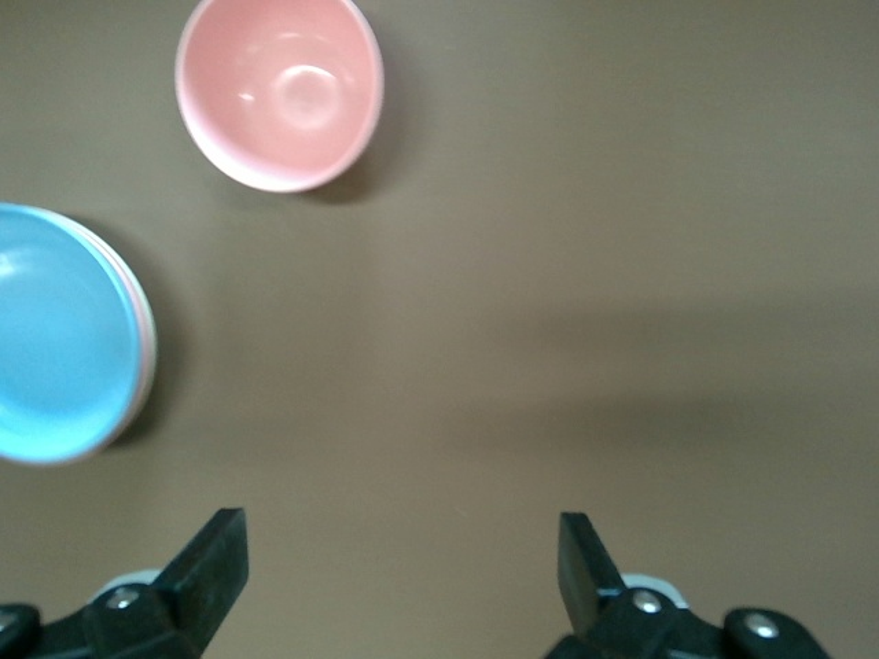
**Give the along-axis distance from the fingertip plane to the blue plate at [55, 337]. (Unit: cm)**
Around 26.9 cm

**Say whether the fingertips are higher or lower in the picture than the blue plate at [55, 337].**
Lower

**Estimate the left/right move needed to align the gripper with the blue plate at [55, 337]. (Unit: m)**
Left by 0.299 m

